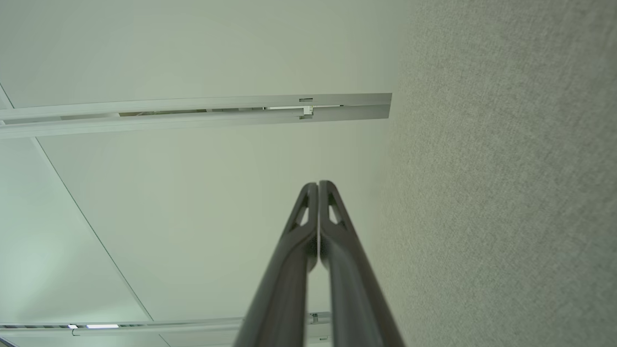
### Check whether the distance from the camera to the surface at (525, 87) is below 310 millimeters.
yep

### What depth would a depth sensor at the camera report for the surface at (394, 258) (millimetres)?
385

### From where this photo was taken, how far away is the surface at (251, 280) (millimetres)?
1107

